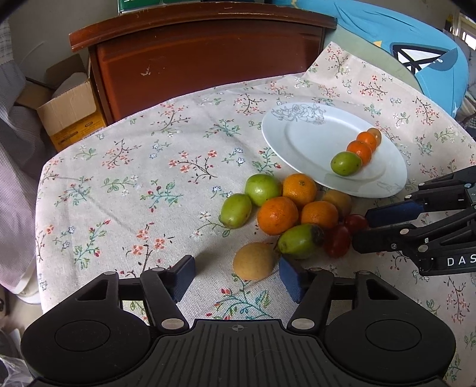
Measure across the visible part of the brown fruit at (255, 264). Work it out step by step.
Physical span ≈ 2.8 cm
Opposite edges: (255, 242), (255, 280)
Span in the image = 280 - 242 = 38 px
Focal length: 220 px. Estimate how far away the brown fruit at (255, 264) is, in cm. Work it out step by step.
Depth = focal length × physical span / span in the image = 220 × 2.8 / 38 = 16.2 cm
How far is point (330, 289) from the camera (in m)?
0.082
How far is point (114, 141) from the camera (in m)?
0.265
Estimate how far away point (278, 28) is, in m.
0.303
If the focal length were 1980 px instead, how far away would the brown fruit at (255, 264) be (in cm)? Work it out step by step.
Depth = focal length × physical span / span in the image = 1980 × 2.8 / 38 = 145.9 cm
